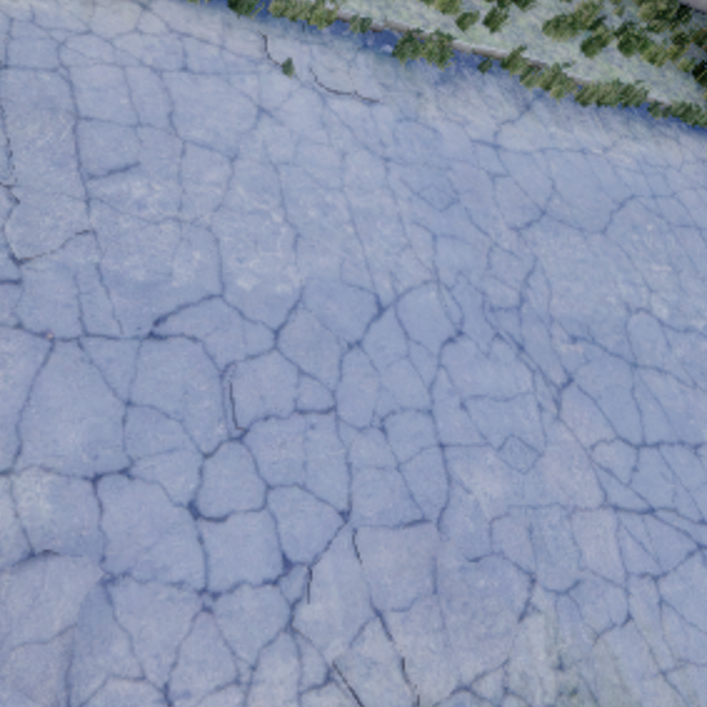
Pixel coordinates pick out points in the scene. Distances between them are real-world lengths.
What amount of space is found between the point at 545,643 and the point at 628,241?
566cm

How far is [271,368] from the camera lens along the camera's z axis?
23.3 feet

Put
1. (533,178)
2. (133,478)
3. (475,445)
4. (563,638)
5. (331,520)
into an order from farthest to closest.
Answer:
1. (533,178)
2. (475,445)
3. (563,638)
4. (331,520)
5. (133,478)

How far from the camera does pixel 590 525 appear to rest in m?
8.06

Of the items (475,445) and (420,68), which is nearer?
(475,445)

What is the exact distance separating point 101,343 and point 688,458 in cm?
642

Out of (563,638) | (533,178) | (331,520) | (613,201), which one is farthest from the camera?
(613,201)

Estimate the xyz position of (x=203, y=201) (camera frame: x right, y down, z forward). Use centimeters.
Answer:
(-145, -151, 759)

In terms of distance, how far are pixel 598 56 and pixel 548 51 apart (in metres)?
1.32

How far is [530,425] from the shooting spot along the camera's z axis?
829cm

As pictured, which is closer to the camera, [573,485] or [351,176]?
[573,485]

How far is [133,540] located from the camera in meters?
5.94

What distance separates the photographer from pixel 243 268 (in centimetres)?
746

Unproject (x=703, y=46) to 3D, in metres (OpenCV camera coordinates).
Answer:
(7.18, -6.31, 15.51)

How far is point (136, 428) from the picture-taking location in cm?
630

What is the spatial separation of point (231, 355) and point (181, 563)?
1727mm

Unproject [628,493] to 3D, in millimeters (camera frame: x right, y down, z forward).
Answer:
(2765, 1315, 8500)

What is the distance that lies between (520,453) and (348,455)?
1.91 meters

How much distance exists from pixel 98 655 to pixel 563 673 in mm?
3766

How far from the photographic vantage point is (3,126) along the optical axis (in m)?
6.88

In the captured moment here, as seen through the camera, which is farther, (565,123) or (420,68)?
(565,123)

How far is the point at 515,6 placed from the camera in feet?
41.6

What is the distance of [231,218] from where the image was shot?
7.65m
